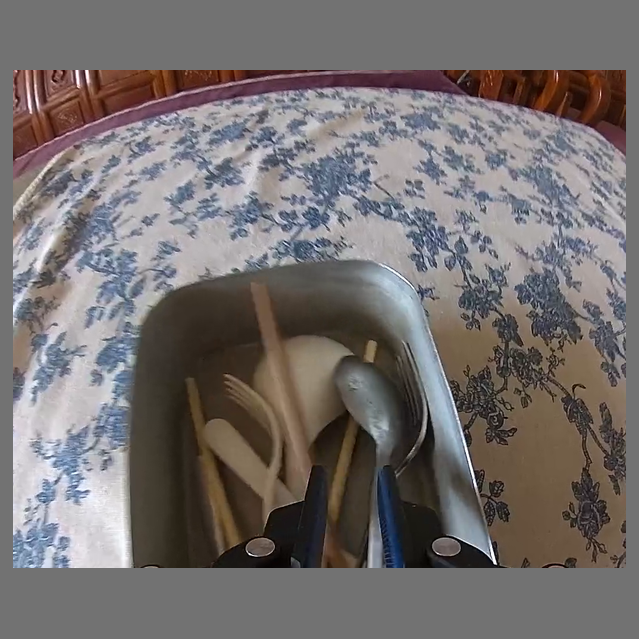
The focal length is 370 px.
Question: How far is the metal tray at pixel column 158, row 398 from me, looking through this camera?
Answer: About 14.9 cm from the camera.

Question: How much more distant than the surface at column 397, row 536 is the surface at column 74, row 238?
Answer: The surface at column 74, row 238 sits 21.7 cm further back.

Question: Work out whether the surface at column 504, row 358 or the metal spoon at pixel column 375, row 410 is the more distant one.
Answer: I'd go with the surface at column 504, row 358.

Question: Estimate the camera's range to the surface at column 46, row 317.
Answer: About 23.3 cm from the camera.

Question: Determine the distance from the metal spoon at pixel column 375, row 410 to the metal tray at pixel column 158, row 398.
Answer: I get 9.7 cm.

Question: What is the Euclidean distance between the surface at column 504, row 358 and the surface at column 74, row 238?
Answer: About 37.3 cm, straight-line.

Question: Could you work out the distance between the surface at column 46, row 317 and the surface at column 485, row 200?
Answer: Just about 38.0 cm.

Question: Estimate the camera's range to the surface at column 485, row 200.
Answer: 29.4 cm from the camera.

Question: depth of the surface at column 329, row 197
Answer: 29.1 cm, roughly.

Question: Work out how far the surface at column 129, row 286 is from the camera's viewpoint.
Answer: I'd estimate 24.2 cm.

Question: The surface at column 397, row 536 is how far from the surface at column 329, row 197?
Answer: Estimated: 26.6 cm.

